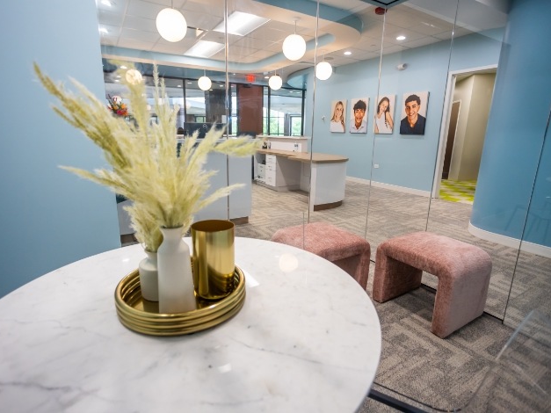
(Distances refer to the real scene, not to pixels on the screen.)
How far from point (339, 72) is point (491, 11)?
2.72 meters

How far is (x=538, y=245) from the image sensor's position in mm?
3064

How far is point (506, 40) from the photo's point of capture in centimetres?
329

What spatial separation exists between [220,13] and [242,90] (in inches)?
191

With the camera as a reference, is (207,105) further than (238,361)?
Yes

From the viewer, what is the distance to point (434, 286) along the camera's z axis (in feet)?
8.18

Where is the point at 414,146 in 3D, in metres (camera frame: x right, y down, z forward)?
(2.54, -1.10, 5.42)

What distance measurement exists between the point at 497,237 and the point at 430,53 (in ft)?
11.8

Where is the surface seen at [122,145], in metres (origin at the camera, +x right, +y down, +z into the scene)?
(-0.32, -0.13, 0.62)

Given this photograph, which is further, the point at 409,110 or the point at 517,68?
the point at 409,110

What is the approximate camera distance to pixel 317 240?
6.55 ft

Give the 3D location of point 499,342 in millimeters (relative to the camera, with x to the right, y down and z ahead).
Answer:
(1380, 836, 1826)

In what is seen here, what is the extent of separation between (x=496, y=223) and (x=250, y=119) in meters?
7.11

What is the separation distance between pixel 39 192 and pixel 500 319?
3302 millimetres

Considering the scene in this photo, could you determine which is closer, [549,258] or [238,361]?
[238,361]

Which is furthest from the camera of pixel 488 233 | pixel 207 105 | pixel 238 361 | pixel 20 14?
pixel 207 105

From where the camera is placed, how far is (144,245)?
82 cm

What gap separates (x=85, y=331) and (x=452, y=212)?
5.08m

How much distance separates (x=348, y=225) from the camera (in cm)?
399

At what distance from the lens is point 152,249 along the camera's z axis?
0.81 metres

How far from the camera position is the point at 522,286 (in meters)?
2.50

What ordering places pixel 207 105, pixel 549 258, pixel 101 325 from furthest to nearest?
pixel 207 105 > pixel 549 258 > pixel 101 325

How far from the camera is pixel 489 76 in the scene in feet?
21.4
